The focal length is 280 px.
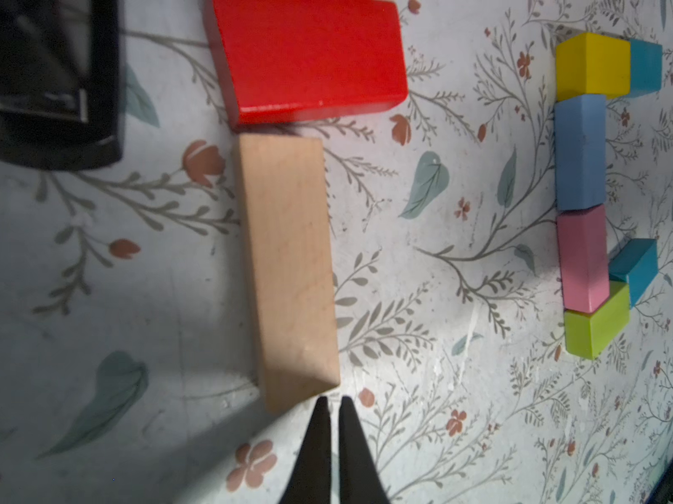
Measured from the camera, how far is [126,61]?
72mm

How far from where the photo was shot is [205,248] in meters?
0.08

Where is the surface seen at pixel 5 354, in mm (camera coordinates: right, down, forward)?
(-77, 22, 64)

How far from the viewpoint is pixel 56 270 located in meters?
0.07

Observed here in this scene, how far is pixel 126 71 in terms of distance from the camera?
0.07 meters

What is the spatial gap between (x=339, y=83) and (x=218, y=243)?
0.190 ft

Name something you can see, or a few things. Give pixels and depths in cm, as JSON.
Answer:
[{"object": "teal block", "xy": [647, 68], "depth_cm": 19.6}, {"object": "lime green block", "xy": [596, 325], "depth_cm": 18.6}, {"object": "long plain wood block", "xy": [288, 271], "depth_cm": 8.2}]

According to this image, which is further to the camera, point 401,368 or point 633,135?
point 633,135

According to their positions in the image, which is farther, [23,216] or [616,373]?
[616,373]

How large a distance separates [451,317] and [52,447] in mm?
145

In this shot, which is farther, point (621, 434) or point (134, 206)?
point (621, 434)

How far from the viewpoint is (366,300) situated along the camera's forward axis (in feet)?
0.37

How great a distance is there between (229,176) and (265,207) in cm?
1.8

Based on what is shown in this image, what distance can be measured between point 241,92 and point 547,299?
20.4 centimetres

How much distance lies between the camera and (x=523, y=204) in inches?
6.36

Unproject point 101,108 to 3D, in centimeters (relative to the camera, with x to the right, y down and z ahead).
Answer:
(-5.4, -3.1, 6.4)

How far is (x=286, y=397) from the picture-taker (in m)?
0.09

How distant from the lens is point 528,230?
0.17 m
